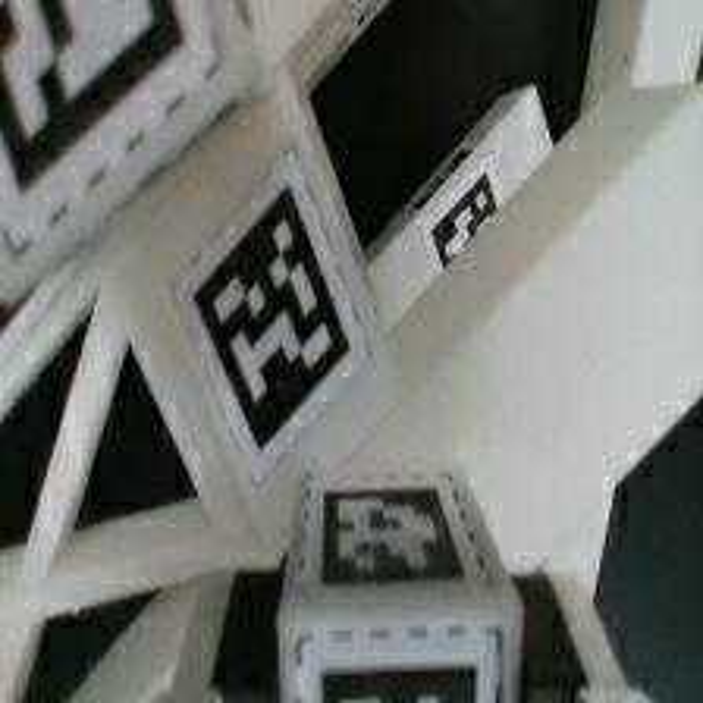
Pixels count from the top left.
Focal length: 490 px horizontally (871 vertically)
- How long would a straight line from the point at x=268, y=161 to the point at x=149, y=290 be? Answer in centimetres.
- Approximately 2.9 centimetres
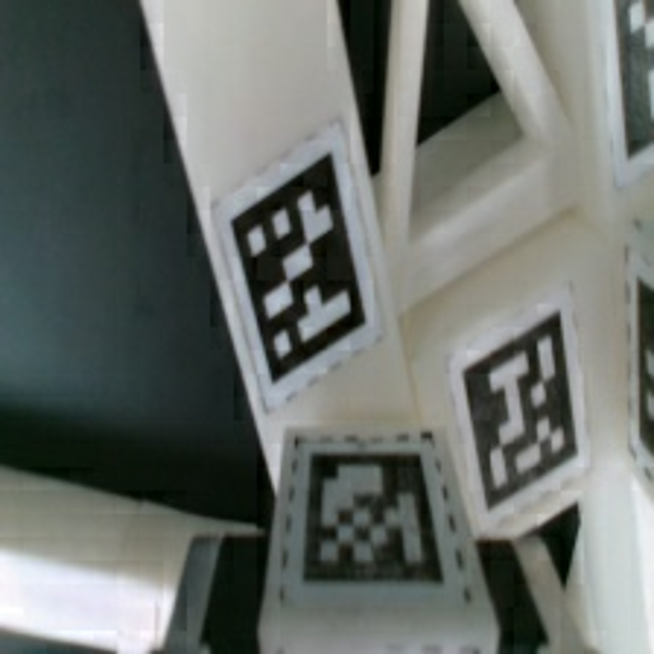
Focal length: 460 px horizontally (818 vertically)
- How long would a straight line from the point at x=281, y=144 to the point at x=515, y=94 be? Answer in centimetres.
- Approximately 5.0 centimetres
